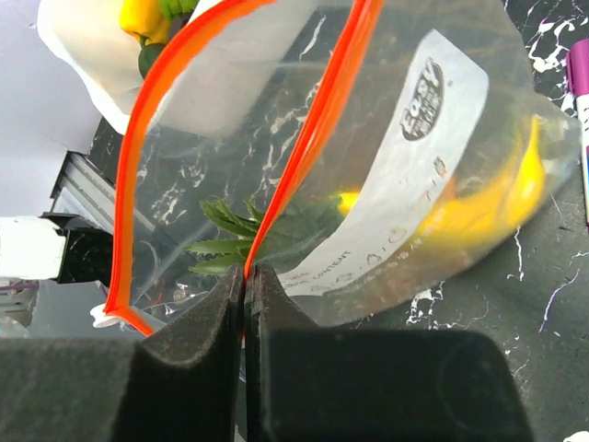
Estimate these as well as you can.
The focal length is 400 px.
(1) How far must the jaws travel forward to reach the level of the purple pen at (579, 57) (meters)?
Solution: 0.191m
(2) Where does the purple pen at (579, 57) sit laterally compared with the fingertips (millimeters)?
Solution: Right 237mm
